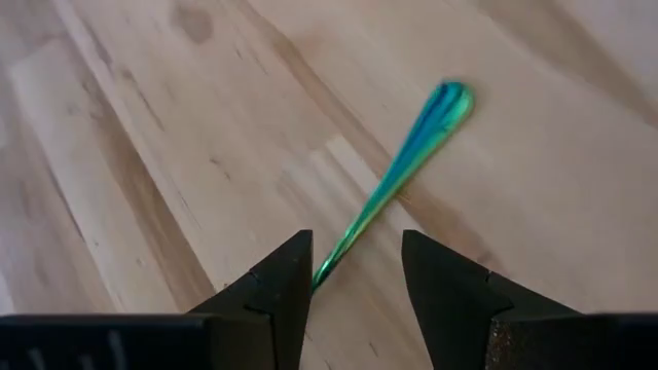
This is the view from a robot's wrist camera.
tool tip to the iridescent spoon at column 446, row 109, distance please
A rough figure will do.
About 8 centimetres.

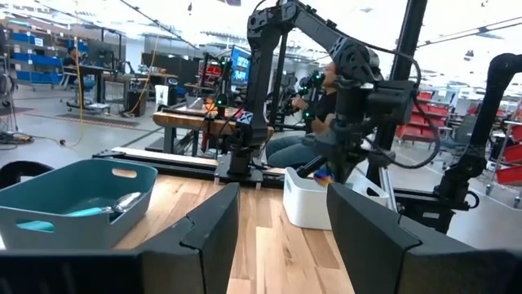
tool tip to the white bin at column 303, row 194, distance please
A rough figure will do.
About 39 centimetres.

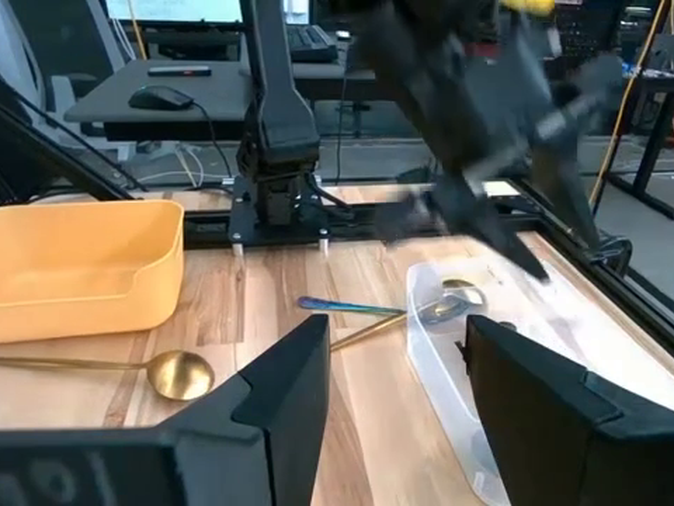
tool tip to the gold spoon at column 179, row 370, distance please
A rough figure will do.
About 33 centimetres.

